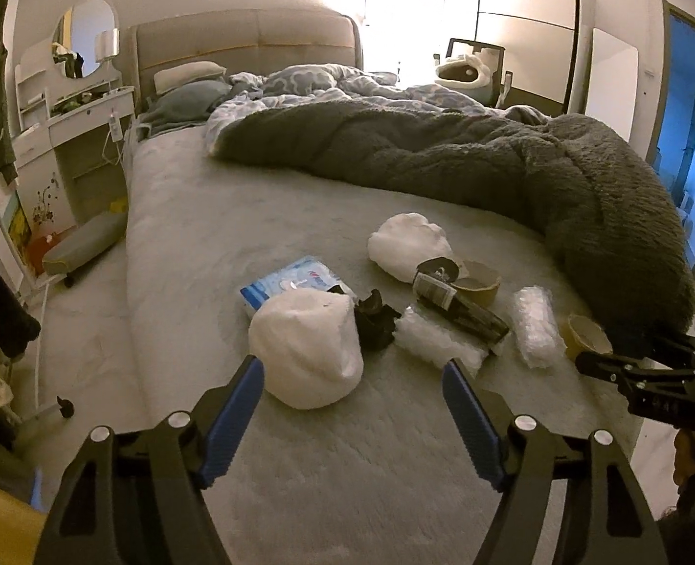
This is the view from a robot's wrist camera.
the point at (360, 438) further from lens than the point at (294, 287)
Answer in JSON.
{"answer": false}
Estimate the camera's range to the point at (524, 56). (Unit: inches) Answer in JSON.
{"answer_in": 52.6}
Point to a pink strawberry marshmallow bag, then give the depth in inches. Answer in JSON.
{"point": null, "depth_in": null}
